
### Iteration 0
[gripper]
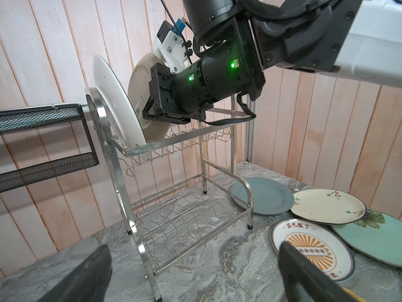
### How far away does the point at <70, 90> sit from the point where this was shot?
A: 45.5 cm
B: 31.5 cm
A

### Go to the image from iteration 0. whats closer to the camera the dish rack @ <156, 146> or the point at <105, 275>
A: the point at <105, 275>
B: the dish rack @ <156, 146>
A

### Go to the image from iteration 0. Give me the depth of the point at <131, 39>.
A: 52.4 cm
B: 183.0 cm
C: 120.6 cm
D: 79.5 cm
A


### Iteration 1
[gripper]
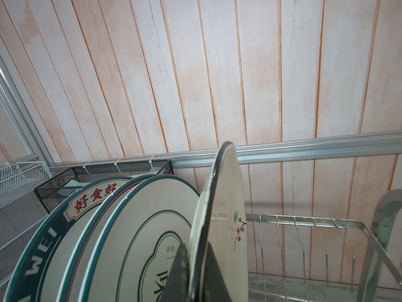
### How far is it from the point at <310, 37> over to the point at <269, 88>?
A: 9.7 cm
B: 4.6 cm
A


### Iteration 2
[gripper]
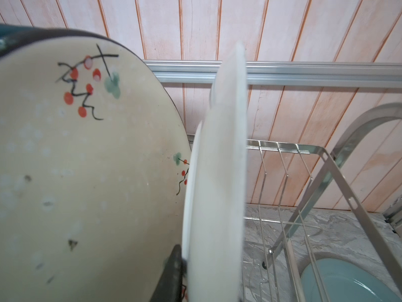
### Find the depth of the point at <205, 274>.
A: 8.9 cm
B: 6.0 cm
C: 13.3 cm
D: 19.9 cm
B

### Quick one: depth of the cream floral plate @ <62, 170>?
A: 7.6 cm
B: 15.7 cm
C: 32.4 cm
A


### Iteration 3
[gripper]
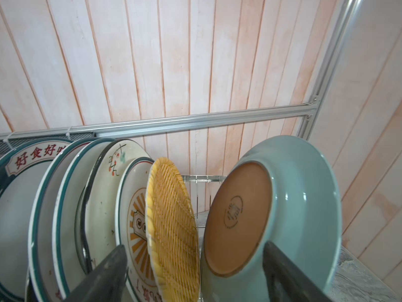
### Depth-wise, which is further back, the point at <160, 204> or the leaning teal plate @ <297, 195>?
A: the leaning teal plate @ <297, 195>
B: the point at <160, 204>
B

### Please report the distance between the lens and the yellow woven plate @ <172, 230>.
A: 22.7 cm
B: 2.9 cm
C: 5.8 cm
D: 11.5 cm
A

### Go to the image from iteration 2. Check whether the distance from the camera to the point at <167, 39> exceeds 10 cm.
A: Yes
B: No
A


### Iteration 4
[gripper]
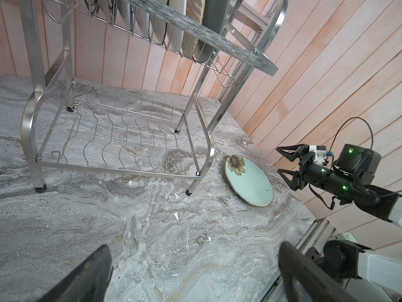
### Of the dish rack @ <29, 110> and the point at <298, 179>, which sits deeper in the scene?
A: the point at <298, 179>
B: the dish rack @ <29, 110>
A


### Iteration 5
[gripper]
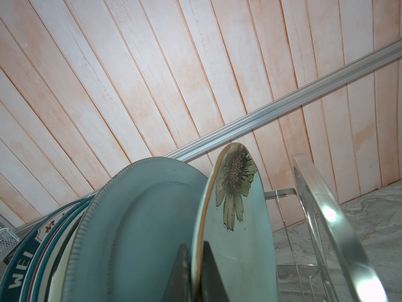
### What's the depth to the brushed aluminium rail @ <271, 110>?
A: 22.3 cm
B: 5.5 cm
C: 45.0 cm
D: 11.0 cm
C

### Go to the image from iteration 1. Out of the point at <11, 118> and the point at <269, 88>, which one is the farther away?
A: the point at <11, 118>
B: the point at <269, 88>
A

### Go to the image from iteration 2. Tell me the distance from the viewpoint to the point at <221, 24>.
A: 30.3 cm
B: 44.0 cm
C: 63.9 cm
A

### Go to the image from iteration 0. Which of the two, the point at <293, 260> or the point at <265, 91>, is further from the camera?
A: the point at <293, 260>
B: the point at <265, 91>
B

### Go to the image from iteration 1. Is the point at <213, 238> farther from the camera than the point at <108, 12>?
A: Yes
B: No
B

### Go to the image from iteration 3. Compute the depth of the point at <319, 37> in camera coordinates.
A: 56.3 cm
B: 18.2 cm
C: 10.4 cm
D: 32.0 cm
A

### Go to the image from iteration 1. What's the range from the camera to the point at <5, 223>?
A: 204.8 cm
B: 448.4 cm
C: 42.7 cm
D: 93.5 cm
C

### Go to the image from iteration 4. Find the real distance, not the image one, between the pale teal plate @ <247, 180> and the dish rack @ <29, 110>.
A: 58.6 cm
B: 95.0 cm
A

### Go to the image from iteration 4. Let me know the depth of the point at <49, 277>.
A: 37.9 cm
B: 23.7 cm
B

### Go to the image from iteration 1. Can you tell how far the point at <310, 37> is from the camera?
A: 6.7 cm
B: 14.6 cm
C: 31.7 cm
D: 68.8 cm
C

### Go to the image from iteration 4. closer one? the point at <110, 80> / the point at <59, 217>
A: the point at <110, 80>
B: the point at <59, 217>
B

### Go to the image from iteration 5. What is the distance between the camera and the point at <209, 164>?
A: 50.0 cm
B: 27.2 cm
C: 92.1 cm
A

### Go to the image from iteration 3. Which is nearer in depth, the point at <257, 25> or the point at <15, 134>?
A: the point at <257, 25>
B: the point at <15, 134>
B

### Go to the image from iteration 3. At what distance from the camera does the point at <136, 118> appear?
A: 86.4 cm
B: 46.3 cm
B

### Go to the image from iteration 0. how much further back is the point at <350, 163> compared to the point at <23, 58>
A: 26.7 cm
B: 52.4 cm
A

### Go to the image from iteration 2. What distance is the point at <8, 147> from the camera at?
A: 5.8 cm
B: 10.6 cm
A

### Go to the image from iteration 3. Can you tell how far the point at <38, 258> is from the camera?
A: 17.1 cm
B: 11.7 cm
B

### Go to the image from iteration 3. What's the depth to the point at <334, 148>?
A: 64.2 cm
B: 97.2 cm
A

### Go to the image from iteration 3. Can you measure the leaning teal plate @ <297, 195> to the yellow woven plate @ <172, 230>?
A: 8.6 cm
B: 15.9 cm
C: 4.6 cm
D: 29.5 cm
B

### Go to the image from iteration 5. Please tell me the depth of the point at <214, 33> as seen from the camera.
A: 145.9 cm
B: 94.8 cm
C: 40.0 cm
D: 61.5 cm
C

